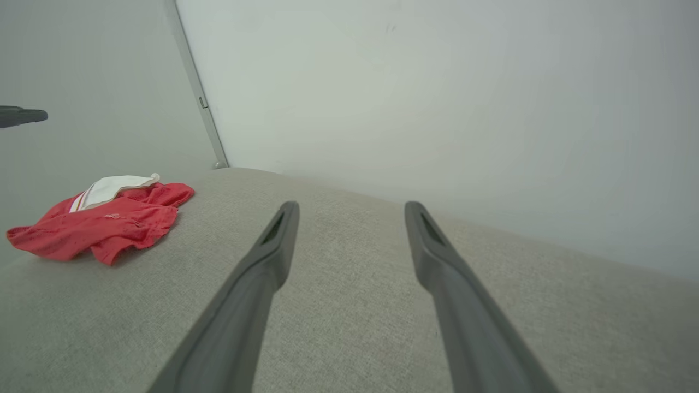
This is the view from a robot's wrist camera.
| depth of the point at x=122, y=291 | 11.2 in. |
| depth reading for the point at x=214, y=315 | 2.4 in. |
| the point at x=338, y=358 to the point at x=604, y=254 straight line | 19.3 in. |
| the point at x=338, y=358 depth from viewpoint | 8.0 in. |
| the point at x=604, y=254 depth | 16.8 in. |
